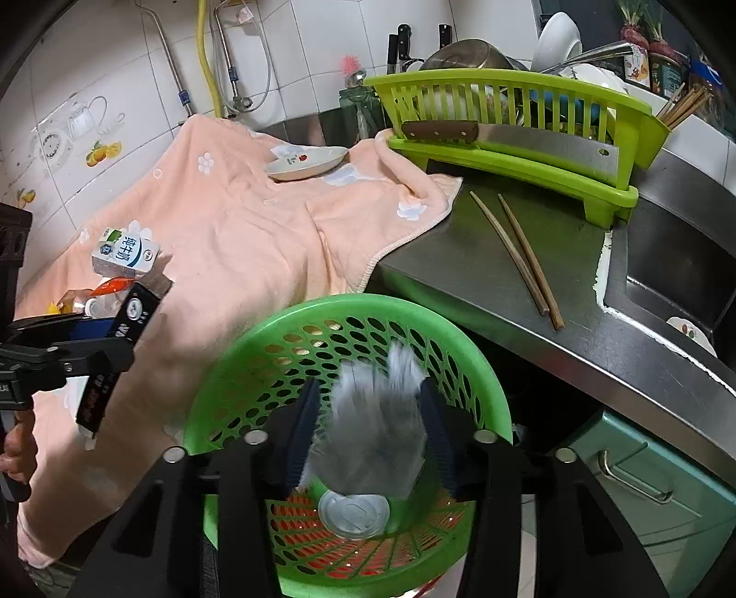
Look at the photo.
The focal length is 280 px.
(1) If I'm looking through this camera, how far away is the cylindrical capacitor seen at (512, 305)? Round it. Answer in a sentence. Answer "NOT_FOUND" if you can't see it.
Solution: NOT_FOUND
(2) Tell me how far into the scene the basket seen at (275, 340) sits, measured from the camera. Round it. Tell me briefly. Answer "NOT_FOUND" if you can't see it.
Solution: Estimated at 0.29m.
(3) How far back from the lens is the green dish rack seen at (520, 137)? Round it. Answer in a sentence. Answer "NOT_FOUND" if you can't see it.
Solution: The depth is 0.25m.
